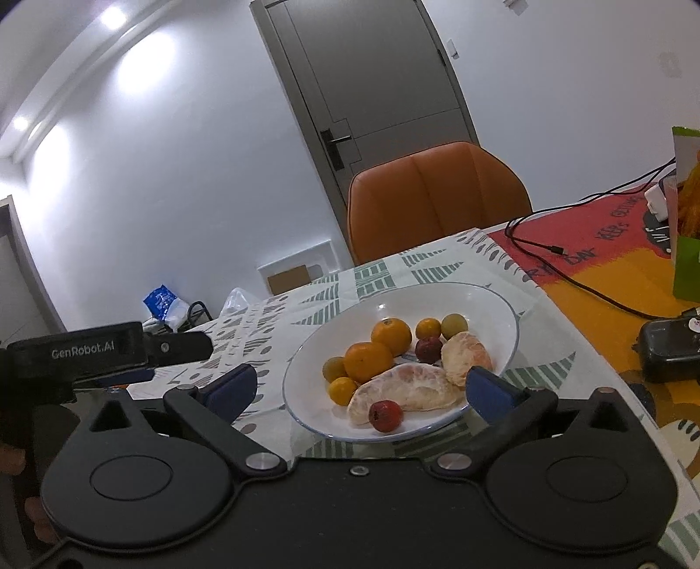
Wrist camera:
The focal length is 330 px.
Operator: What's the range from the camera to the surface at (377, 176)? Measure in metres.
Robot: 0.804 m
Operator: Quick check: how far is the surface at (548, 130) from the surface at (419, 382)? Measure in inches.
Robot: 43.3 in
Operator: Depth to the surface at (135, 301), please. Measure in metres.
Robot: 1.937 m
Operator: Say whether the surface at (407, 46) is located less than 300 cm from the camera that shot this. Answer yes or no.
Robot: Yes
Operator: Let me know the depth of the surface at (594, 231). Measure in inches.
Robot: 15.5 in
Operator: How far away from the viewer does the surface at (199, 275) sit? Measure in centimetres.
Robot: 187.4 cm
